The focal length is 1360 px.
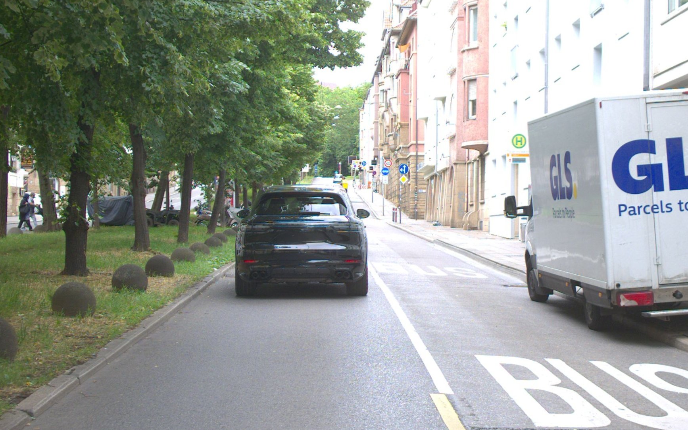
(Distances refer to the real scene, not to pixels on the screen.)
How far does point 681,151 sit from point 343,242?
570 cm

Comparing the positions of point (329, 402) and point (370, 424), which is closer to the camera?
point (370, 424)

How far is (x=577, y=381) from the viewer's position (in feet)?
39.8

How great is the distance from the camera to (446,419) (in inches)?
386

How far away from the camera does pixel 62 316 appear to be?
15.0 metres

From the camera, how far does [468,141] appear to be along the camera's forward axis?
218 ft

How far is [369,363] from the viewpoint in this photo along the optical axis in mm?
12820

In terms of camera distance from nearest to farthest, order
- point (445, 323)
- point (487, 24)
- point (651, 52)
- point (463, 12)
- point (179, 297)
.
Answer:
point (445, 323) < point (179, 297) < point (651, 52) < point (487, 24) < point (463, 12)

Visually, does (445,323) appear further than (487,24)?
No

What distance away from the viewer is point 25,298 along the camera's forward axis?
49.9 ft

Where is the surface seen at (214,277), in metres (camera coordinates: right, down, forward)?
(-2.23, 1.07, 23.28)

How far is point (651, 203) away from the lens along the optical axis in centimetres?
1490

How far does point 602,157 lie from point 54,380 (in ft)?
23.8

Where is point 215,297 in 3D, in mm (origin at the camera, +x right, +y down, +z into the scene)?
(-1947, 1245, 20617)

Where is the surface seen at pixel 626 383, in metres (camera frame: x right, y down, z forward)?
(2.53, 1.50, 12.19)

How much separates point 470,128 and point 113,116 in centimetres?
4707

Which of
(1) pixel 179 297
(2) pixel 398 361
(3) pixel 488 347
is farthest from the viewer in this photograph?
(1) pixel 179 297

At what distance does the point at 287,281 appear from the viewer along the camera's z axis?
62.6 ft

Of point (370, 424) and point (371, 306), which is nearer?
point (370, 424)

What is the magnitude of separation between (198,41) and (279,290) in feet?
12.3

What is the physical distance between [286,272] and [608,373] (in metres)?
7.11

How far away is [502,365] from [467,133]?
5385cm

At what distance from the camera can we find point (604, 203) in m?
15.4
